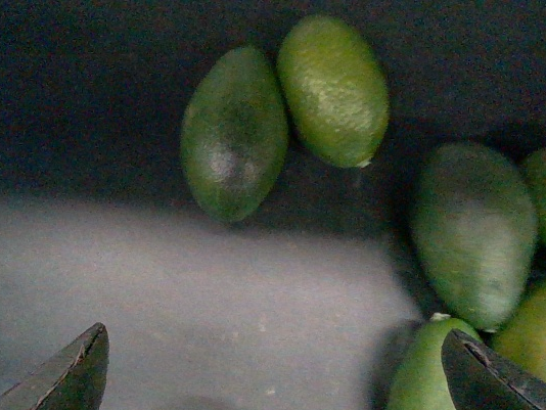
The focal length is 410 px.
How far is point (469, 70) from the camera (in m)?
0.248
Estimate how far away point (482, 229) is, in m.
0.187
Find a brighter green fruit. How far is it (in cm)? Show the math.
Location: (333, 91)
Endpoints: (289, 108), (383, 74)
Size in the image = √((383 - 289)² + (108 - 74)²) = 100 px
Real size ≈ 5.2 cm
Distance = focal length × real size / size in the image = 410 × 5.2 / 100 = 21.3 cm
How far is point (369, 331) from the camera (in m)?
0.229
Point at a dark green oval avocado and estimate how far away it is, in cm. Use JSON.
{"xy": [232, 134], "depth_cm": 20.3}
